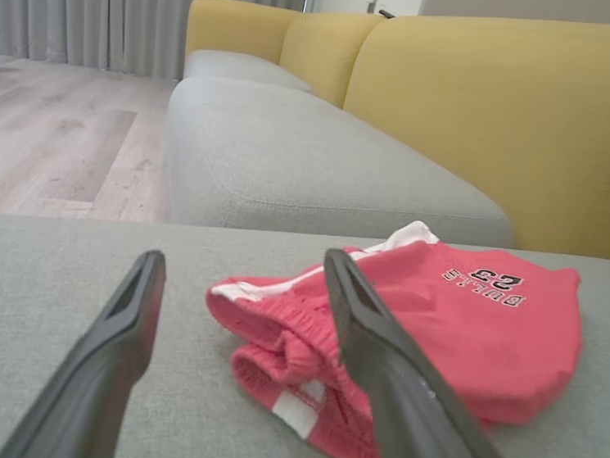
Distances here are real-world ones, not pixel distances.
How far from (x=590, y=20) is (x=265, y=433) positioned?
1.296 metres

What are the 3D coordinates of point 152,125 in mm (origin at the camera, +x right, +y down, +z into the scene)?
(-774, -529, 1958)

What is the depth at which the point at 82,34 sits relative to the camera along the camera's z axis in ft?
9.668

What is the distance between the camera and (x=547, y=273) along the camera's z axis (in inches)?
14.77

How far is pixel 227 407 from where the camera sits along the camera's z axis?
19.7 cm

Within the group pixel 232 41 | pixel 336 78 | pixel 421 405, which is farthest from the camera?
pixel 232 41

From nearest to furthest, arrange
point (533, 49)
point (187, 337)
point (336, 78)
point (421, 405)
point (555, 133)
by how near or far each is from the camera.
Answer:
point (421, 405)
point (187, 337)
point (555, 133)
point (533, 49)
point (336, 78)

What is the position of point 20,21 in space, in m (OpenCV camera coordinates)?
(-2.184, -1.618, 2.766)

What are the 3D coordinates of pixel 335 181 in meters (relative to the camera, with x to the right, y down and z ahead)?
(0.046, -0.076, 0.657)

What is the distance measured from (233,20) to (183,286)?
2.681 m

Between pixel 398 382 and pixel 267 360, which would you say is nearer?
pixel 398 382

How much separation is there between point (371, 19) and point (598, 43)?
1.048 meters

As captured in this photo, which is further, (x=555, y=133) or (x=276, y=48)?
(x=276, y=48)

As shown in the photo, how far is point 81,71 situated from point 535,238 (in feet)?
10.375

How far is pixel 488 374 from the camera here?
221mm

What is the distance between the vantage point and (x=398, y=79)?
1279 mm

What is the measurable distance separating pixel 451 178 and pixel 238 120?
1.468ft

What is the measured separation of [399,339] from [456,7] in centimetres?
178.8

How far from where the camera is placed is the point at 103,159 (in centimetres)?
142.1

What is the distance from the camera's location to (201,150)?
0.729 meters

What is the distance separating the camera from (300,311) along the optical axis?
19.6cm

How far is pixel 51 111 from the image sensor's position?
1.793 m

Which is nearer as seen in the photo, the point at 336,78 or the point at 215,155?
the point at 215,155
